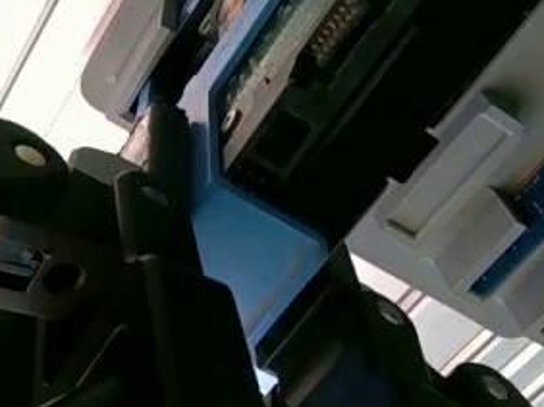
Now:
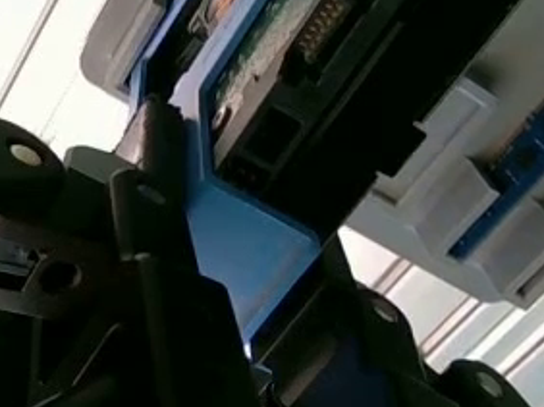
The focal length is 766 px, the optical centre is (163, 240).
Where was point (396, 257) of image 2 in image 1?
[410, 287]
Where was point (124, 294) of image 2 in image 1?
on the gripper
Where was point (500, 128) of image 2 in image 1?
[527, 157]
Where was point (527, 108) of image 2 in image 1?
out of view
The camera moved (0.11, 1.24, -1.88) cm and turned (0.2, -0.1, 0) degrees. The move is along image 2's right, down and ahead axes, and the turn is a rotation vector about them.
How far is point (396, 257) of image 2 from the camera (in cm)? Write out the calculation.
Same point in image 1: (410, 287)
Lens distortion: small
With the camera's turn undone = (410, 287) rotated by (-0.2, 0.1, 0) degrees = (412, 290)
Parallax in y = 290 − 257 = 33 px
Pixels from centre = 290 − 240 = 50 px
Depth = (focal length × move down − pixels from centre × move ahead) ÷ parallax = (766 × 1.24 − 50 × (-1.88)) ÷ 33 = (949.84 − (-94)) ÷ 33 = 1043.84 ÷ 33 = 31.6 cm
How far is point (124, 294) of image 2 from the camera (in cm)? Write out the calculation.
Same point in image 1: it moves with the camera, so can't triangulate
Estimated depth ≈ 9.5 cm
